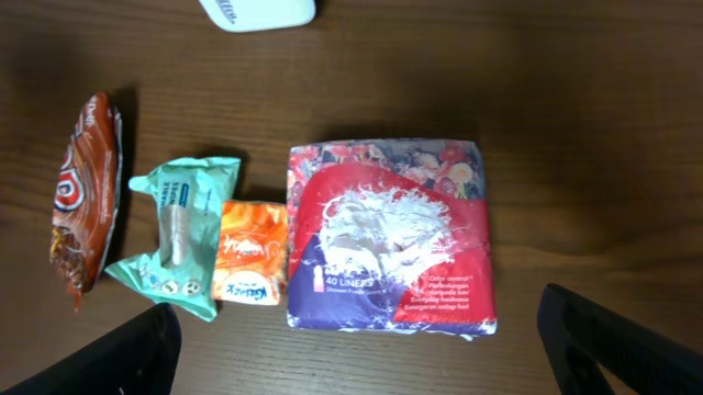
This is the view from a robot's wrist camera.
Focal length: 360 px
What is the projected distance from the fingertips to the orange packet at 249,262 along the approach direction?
137 mm
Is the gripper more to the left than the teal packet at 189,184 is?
nope
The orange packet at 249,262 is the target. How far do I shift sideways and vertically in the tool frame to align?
left 70 mm and down 76 mm
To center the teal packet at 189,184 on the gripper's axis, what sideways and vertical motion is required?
left 118 mm and down 30 mm
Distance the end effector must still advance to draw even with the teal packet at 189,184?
169 mm
